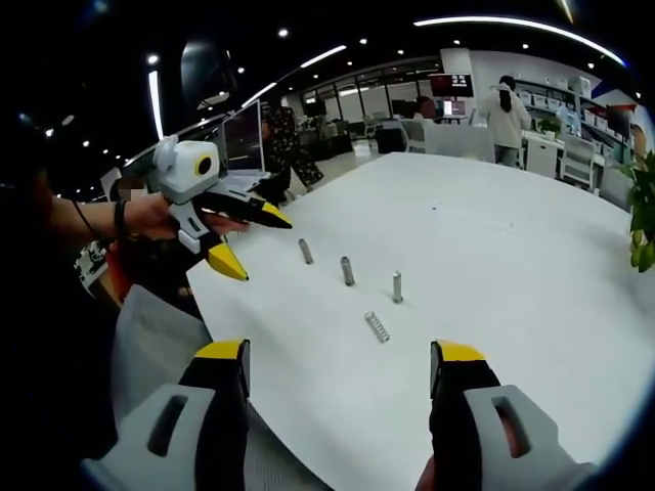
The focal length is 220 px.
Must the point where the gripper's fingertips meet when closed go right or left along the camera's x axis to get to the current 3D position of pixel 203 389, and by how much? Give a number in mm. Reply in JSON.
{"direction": "left", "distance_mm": 50}

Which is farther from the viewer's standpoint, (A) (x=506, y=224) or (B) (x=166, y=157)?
(A) (x=506, y=224)

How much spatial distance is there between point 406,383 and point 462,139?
4.338ft

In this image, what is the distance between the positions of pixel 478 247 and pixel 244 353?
446 mm

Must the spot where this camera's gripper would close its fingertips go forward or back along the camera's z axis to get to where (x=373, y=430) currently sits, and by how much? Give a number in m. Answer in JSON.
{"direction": "forward", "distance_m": 0.052}

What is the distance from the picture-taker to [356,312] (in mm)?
327

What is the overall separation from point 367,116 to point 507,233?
5.928m

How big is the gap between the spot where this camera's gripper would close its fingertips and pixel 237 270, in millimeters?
131

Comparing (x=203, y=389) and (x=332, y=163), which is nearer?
(x=203, y=389)

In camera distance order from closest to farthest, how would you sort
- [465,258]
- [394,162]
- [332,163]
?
[465,258]
[394,162]
[332,163]

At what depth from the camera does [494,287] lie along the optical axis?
287 mm

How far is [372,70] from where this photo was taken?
4.275m

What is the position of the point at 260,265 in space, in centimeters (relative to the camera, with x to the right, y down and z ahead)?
(-17.9, 3.8, 49.3)

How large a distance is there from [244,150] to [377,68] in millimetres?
5908

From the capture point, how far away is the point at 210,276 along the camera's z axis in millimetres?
501

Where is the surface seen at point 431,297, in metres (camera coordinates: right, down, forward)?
(0.151, 0.075, 0.314)

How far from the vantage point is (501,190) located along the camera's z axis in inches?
21.39

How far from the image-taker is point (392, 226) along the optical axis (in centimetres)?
50.2

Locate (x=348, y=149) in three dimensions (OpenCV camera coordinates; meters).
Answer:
(0.317, -2.498, 5.010)

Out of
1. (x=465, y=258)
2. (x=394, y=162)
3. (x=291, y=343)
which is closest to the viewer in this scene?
(x=291, y=343)

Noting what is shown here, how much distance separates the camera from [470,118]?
2379mm

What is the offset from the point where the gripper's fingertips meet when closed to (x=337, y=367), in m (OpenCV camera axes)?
(-0.002, 0.095, 0.131)

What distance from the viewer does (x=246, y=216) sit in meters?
0.271

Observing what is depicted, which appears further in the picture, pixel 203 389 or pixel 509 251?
pixel 509 251

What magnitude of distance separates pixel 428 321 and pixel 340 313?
13.7 centimetres

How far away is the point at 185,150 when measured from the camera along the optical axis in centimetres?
17.9

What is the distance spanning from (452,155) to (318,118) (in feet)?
15.856
